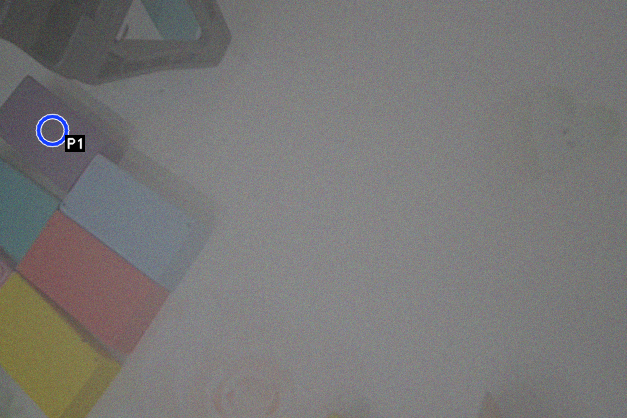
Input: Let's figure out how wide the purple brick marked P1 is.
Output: 3.1 centimetres
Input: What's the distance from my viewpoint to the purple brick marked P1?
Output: 28.6 centimetres
